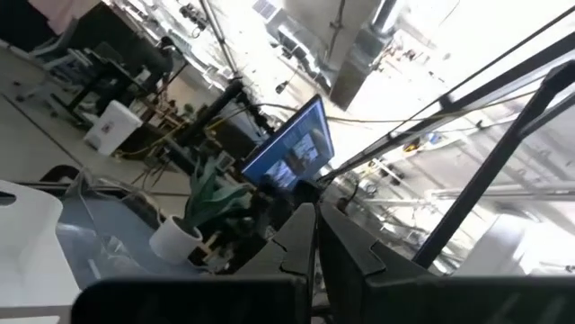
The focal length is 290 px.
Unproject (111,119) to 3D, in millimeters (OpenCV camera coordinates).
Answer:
(-2198, -561, 3562)

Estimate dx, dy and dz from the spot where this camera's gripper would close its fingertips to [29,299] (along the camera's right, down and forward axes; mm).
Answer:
(-307, 134, 219)

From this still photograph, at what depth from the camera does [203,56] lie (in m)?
4.835

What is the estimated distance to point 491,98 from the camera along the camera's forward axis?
2.505 meters

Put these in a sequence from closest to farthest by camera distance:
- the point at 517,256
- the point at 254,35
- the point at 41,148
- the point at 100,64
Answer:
1. the point at 41,148
2. the point at 517,256
3. the point at 100,64
4. the point at 254,35

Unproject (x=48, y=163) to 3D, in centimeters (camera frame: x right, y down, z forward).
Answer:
(-212.6, -1.3, 252.8)

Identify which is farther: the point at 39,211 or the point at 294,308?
the point at 39,211

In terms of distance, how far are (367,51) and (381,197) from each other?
247.3 cm

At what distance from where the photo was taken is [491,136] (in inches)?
128.32

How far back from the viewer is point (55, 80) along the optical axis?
3.585 meters

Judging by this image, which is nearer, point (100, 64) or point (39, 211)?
point (39, 211)

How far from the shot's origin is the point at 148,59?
4058 millimetres

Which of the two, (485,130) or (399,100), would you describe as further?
(399,100)

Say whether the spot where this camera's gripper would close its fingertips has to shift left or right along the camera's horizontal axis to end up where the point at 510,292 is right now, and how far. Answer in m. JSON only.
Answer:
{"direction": "right", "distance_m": 0.017}

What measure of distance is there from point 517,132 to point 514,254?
3010 millimetres

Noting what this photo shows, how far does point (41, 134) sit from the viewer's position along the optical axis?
2907 mm

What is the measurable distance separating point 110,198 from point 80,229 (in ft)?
0.654

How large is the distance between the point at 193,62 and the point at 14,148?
3.049 meters

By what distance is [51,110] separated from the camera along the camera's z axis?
3.648m

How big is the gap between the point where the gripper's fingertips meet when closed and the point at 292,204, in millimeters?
448

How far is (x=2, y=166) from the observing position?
80.13 inches

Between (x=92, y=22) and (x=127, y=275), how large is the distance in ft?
14.496

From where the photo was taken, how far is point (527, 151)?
115.69 inches

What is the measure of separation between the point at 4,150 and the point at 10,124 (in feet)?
1.892

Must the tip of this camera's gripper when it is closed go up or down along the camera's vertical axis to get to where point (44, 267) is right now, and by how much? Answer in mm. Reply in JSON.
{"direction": "down", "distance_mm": 104}

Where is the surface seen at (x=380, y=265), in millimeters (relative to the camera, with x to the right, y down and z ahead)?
(19, 21, 62)

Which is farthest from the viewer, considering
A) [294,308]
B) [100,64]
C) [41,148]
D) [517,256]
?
[100,64]
